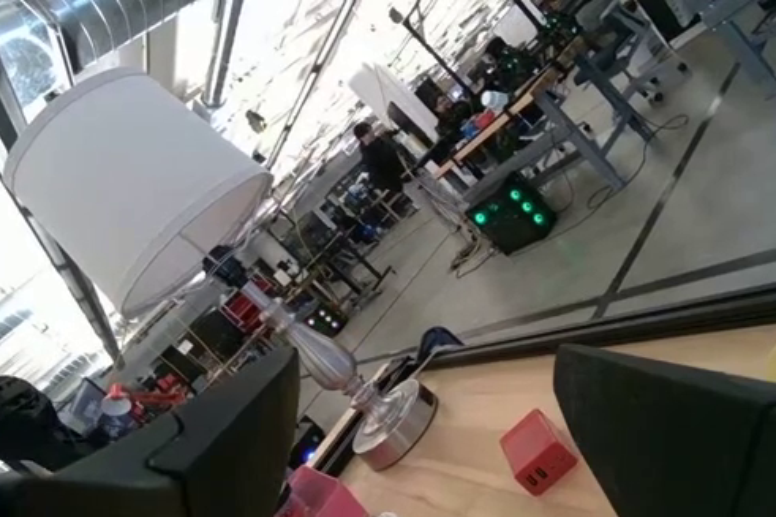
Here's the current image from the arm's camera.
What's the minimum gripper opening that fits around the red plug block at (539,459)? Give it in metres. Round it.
around 0.05 metres
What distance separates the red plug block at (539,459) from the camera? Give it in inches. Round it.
around 15 inches
